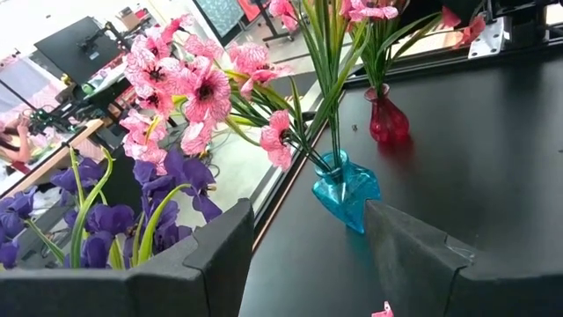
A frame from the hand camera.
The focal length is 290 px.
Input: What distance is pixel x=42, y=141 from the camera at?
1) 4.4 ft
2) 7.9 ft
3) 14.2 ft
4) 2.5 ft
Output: 2)
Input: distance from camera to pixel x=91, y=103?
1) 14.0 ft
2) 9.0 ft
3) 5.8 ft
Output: 2)
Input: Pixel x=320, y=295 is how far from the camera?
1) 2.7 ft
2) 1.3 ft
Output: 2)
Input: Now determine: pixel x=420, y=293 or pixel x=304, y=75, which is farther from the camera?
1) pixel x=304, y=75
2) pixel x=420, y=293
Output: 1)
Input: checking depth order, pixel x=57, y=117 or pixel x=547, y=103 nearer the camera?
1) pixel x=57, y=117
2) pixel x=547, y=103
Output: 2)
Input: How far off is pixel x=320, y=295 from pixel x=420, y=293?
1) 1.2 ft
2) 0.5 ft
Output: 1)
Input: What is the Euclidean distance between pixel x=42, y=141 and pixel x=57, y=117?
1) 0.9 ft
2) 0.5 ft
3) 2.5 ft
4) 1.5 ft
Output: 1)
